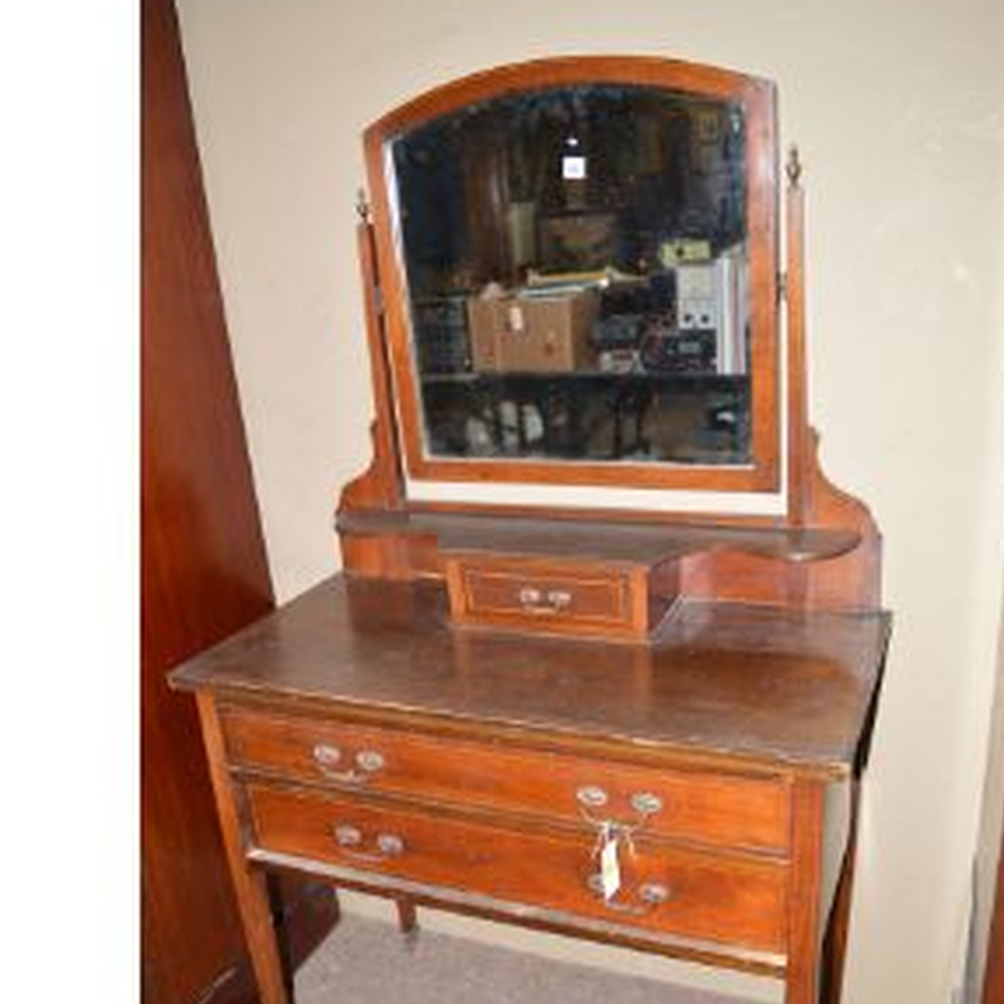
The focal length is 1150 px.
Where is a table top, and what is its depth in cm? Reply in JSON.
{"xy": [571, 680], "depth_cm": 161.1}
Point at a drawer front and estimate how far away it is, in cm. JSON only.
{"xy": [515, 778], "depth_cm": 158.4}
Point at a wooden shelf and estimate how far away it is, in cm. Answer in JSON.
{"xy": [596, 533], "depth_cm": 181.9}
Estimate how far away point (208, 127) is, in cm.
188.8
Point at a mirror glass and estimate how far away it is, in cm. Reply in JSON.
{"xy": [578, 278], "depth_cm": 174.5}
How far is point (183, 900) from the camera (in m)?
2.03
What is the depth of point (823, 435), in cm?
172.8
